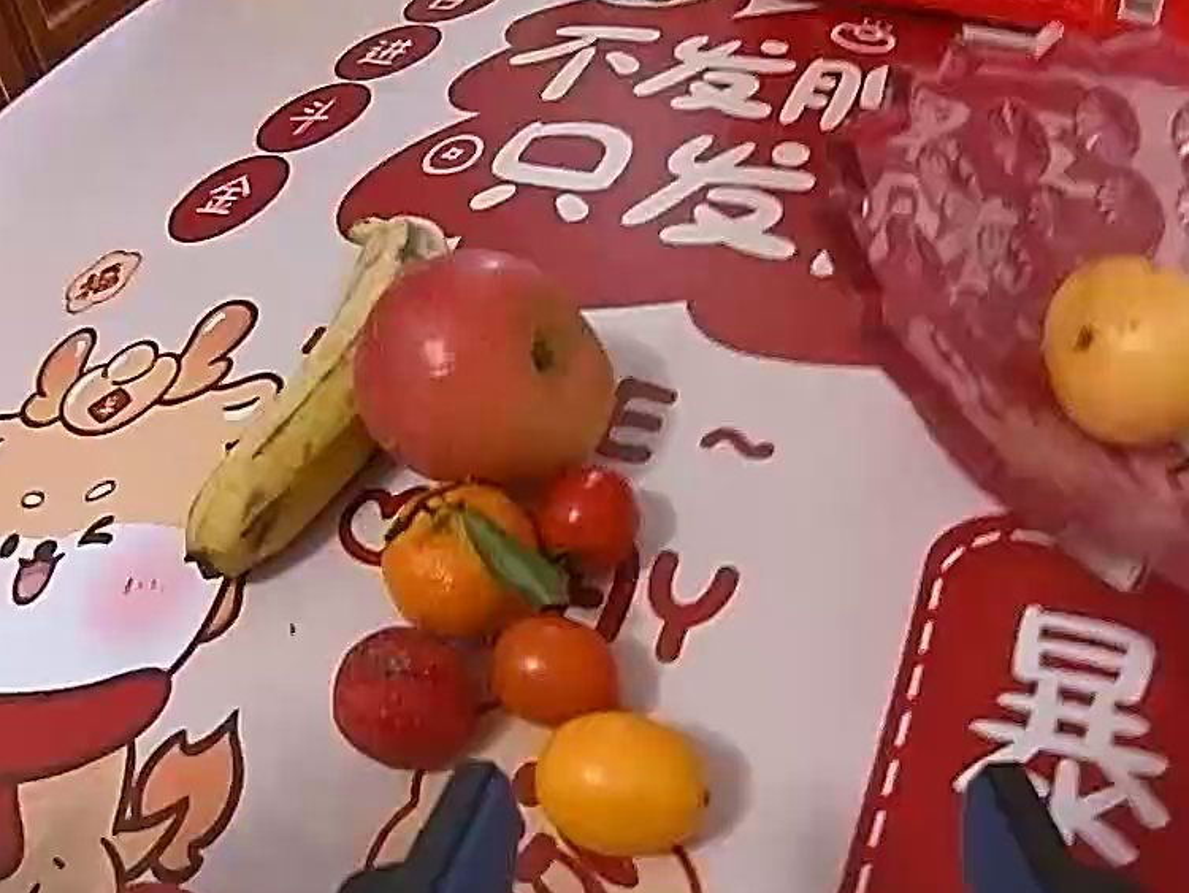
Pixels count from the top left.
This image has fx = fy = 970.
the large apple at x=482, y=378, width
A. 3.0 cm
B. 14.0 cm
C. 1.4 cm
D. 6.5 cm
D. 6.5 cm
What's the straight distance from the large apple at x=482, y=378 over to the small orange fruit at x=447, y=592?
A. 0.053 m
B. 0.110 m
A. 0.053 m
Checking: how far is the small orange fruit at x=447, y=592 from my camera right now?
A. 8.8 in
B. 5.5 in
A. 8.8 in
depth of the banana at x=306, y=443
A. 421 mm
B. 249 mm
B. 249 mm
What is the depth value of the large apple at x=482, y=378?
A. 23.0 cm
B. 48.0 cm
A. 23.0 cm
